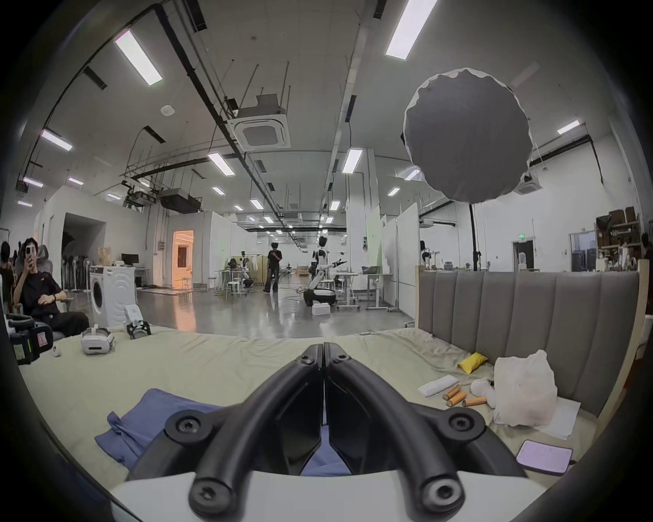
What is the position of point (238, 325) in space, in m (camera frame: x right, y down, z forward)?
(-1.393, 1.008, 2.734)

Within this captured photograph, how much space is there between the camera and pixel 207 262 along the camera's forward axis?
6.095 metres

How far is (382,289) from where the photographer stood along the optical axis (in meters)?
4.406

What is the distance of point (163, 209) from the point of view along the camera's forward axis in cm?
569.6

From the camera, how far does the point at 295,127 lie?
15.647ft

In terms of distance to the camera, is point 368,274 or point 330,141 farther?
point 330,141

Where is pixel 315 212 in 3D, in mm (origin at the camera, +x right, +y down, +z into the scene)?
(-491, -2028, 7880)

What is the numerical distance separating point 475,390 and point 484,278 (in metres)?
0.421

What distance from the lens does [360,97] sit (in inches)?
140.62

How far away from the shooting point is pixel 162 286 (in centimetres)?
550.9

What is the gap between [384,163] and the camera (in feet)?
21.120

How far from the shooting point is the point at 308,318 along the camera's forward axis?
3248 millimetres

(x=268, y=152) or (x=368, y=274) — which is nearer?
(x=368, y=274)

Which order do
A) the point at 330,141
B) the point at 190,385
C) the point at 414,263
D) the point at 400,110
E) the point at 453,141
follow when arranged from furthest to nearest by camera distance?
1. the point at 330,141
2. the point at 400,110
3. the point at 414,263
4. the point at 453,141
5. the point at 190,385

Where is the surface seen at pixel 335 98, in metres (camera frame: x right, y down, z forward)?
(0.212, -4.030, 3.664)

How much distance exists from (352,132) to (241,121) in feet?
12.130

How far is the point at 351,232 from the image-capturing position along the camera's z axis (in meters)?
6.078

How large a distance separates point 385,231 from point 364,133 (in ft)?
10.967

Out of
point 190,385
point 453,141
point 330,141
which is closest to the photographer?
point 190,385

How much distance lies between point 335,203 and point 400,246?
4.392 metres

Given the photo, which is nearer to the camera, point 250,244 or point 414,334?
point 414,334

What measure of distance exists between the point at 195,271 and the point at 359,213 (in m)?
6.182

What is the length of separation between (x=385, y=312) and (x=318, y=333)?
1606 mm
